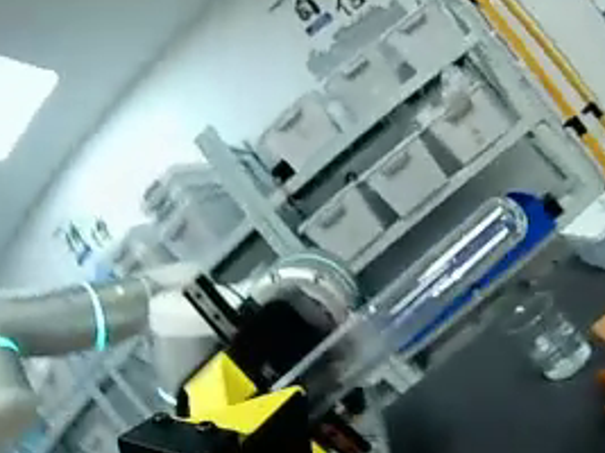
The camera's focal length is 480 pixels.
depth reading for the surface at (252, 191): 2.02 m
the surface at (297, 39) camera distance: 2.50 m
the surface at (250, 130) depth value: 2.58 m
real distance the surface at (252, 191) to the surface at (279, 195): 0.13 m
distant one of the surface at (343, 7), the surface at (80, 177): the surface at (80, 177)
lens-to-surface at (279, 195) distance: 1.99 m
